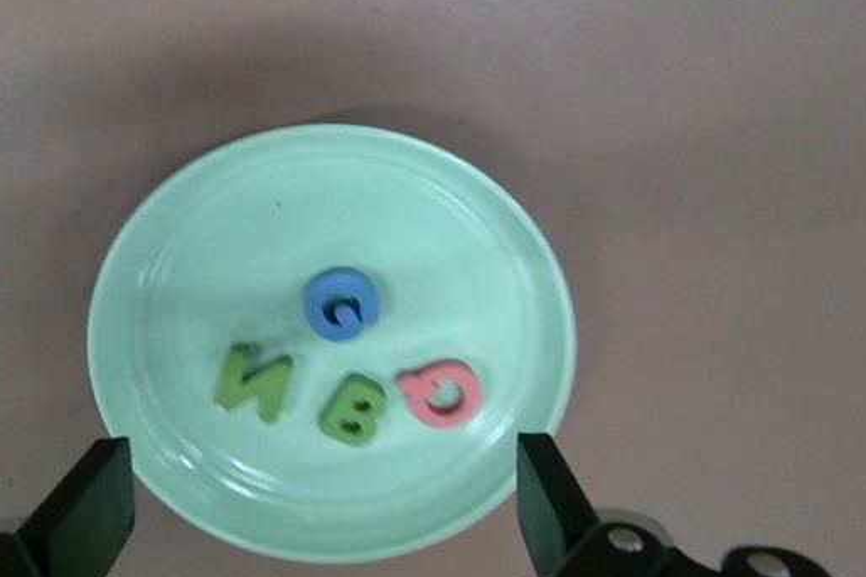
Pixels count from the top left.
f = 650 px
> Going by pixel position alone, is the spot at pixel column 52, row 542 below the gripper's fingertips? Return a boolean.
True
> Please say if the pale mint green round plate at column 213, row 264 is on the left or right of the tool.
Left
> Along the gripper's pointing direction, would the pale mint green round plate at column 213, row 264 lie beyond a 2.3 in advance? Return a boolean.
True
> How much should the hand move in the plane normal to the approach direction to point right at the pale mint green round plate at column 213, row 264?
Left by 2.1 in / up by 0.9 in
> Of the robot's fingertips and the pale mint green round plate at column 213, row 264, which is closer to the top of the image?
The pale mint green round plate at column 213, row 264
